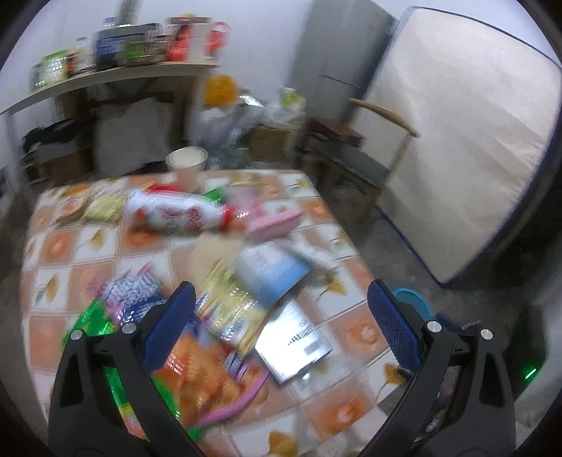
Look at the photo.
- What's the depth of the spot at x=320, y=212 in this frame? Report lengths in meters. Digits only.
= 0.51
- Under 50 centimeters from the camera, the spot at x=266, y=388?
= Yep
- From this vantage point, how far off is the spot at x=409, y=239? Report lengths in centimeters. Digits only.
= 135
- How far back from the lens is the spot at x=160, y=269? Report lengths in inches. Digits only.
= 12
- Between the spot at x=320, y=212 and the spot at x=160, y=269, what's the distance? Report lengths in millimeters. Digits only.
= 371
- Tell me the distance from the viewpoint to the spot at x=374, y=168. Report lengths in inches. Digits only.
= 42
